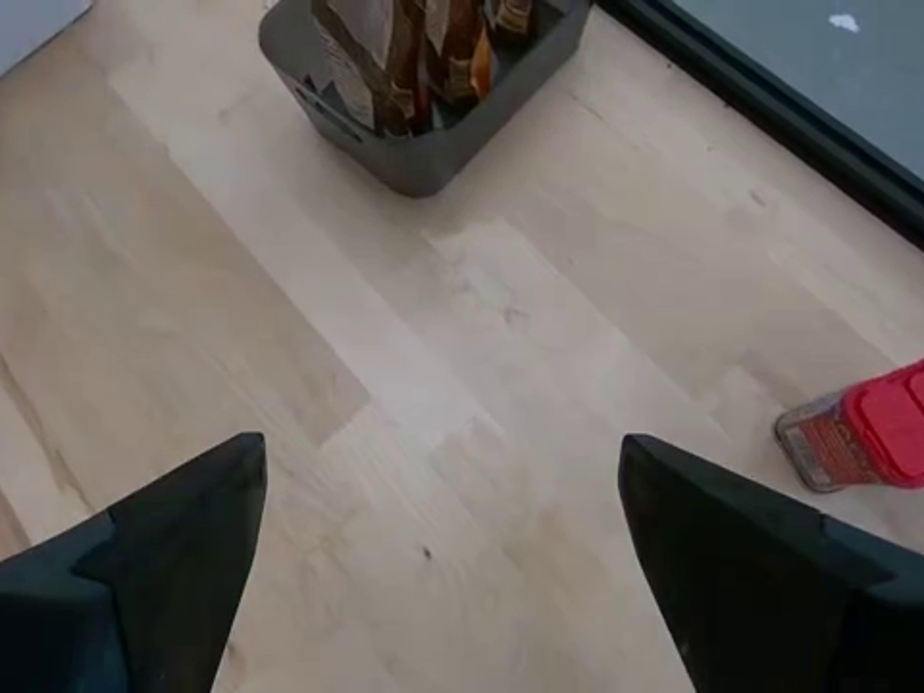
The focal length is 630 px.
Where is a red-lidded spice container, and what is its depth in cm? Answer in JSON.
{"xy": [901, 432], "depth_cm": 26.6}
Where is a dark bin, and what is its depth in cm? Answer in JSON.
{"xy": [412, 164], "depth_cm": 37.1}
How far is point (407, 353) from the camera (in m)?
0.398
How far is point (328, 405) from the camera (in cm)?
39.8
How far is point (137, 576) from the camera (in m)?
0.062
